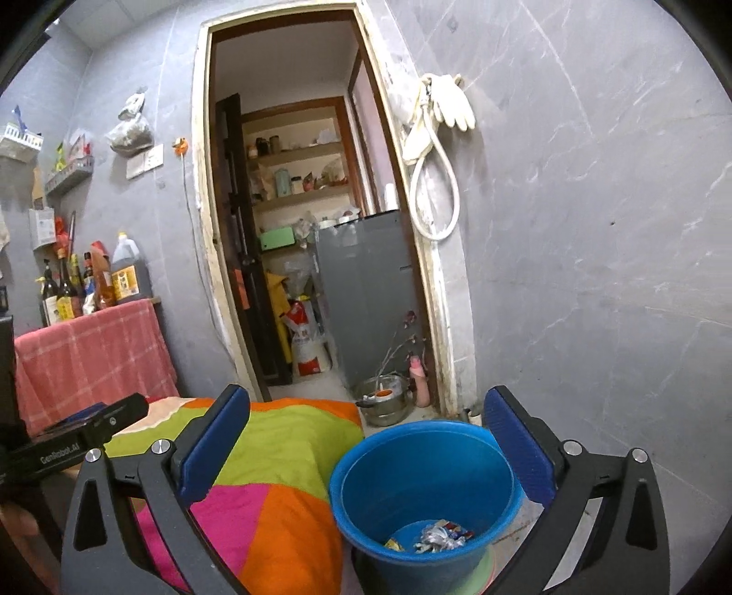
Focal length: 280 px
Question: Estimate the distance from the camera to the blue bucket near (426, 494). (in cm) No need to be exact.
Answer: 44

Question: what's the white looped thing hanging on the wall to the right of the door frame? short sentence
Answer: It looks like a coiled white hose hung up beside some pale gloves.

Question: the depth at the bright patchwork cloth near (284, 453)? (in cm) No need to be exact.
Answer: 34

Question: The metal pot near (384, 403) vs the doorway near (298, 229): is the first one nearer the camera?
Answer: yes

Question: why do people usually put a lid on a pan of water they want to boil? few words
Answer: To trap heat and boil faster

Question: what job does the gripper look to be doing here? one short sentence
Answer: It seems to be handling crumpled wrappers, either dropping them into a tub or picking them out.

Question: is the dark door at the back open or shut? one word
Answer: Open

